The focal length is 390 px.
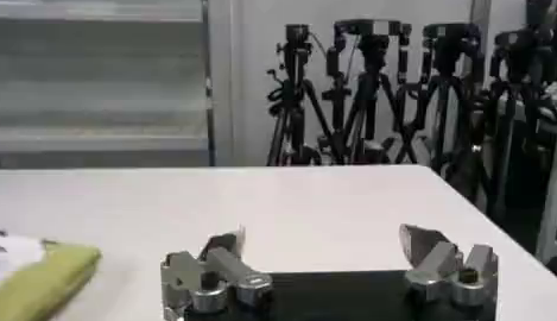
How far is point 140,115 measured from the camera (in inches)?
57.95

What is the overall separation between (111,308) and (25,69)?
144.3 cm

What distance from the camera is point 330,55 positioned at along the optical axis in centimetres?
126.5

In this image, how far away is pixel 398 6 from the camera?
1665 millimetres

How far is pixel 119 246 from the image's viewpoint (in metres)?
0.483

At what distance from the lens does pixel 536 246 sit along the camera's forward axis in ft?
4.602

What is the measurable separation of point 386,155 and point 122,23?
42.11 inches

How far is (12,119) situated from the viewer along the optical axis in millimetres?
1433

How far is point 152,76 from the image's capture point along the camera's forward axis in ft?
4.987

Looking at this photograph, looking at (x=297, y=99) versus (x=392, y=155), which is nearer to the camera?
(x=297, y=99)

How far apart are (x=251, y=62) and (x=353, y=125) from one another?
57.6 cm

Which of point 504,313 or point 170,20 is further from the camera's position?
point 170,20

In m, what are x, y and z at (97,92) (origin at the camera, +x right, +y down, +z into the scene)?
(-0.672, -0.256, 1.537)

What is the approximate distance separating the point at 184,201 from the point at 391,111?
3.518 ft

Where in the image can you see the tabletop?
(312, 215)

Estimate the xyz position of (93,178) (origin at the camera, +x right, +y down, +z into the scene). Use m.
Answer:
(-0.314, 0.031, 0.703)

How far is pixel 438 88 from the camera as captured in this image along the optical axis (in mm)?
1358

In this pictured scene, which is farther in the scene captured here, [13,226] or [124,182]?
[124,182]
